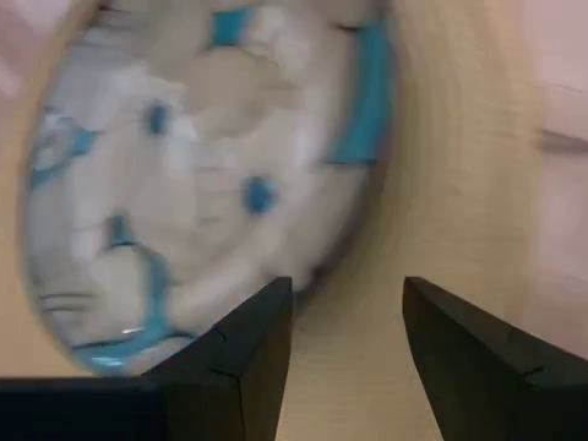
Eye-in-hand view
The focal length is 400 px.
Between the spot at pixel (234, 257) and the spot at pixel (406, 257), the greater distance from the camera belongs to the spot at pixel (234, 257).
